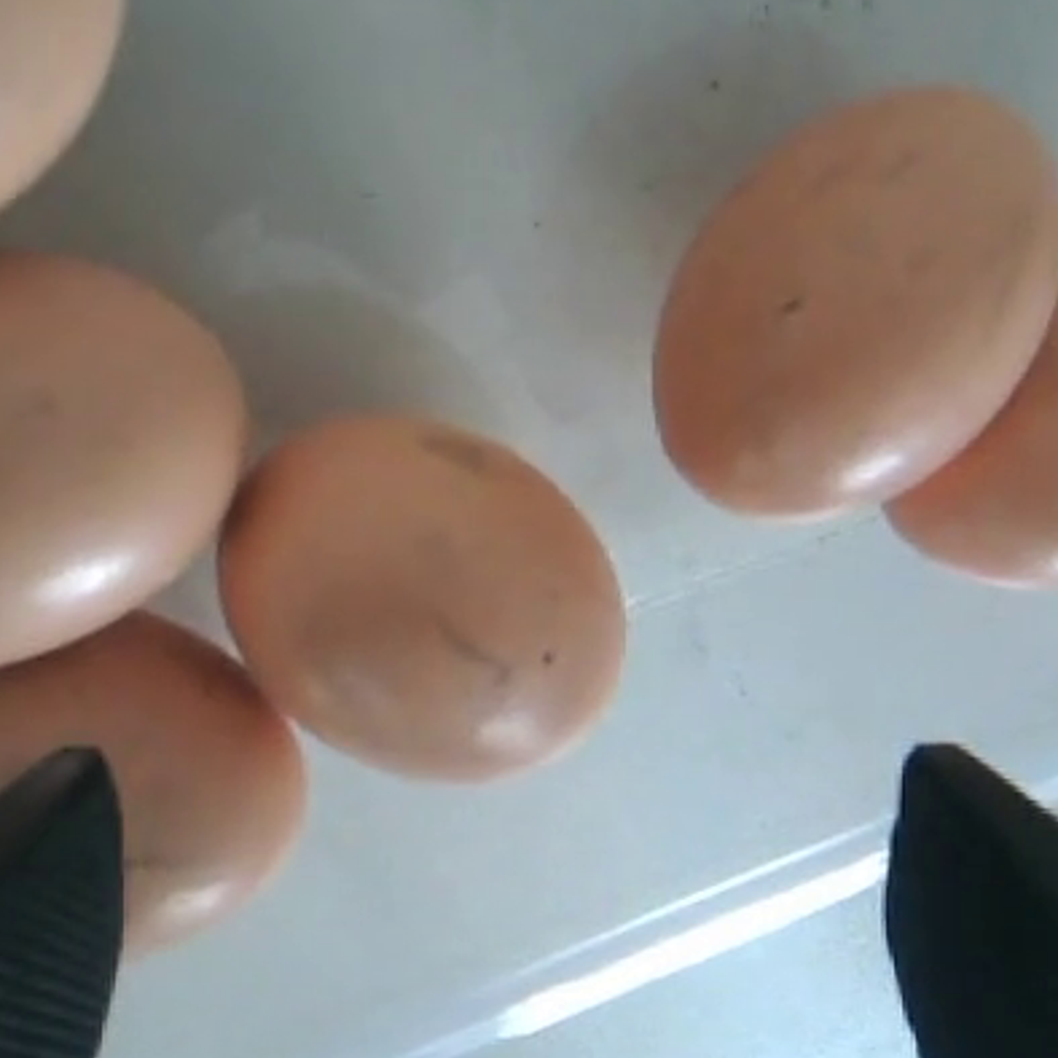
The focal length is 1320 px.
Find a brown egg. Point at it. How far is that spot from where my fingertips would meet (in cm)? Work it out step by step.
Where the fingertips would meet: pixel (521, 837), depth ~ 12.0 cm
Brown egg: pixel (857, 312), depth ~ 15.2 cm
Ahead = object depth - fingertip depth = 15.2 - 12.0 = 3.2 cm
Right of the fingertips ~ 3.8 cm
Down from the fingertips ~ -5.2 cm
Distance = sqrt(ahead**2 + right**2 + down**2) = sqrt(3.2**2 + 3.8**2 + (-5.2)**2) = 7.2 cm
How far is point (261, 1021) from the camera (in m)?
0.230
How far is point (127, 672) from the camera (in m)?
0.153
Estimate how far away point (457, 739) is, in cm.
15.2
